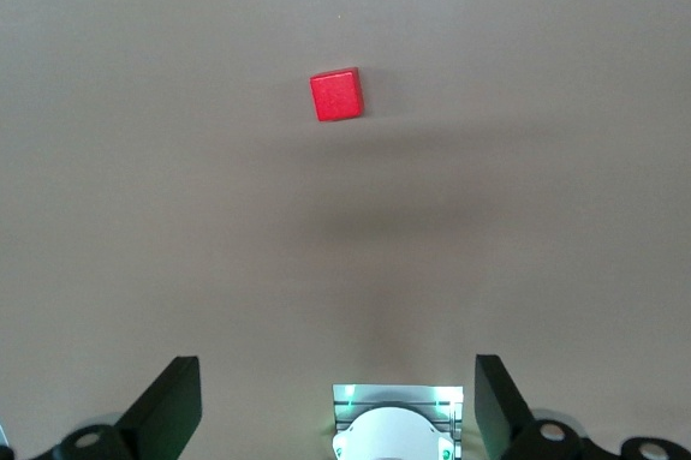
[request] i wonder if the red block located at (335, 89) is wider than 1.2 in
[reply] yes
